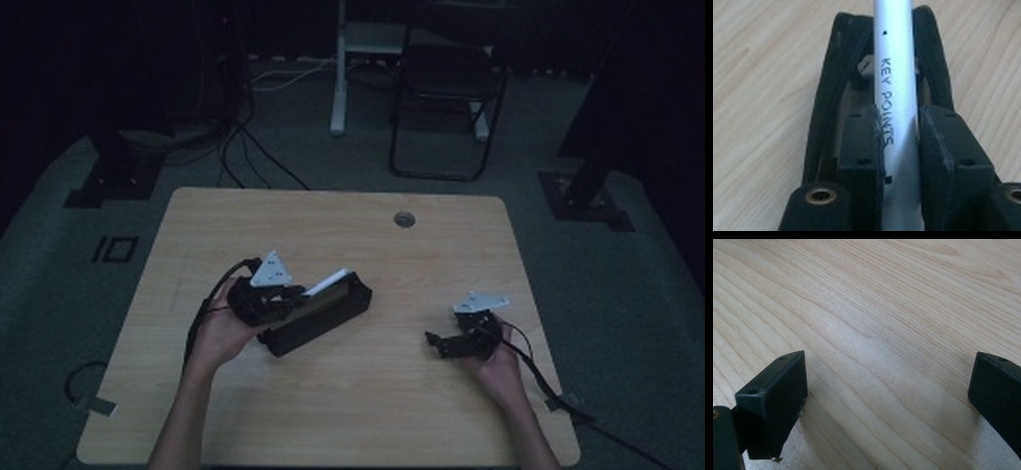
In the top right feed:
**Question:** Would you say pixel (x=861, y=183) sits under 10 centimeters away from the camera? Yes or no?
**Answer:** yes

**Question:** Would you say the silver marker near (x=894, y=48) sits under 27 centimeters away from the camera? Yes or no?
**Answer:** yes

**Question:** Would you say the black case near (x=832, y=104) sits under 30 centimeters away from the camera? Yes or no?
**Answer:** yes

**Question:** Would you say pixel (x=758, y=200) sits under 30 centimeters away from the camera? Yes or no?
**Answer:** yes

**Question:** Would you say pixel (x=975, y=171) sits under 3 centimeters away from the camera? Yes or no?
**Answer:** no

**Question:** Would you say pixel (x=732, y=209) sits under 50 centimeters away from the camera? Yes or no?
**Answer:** yes

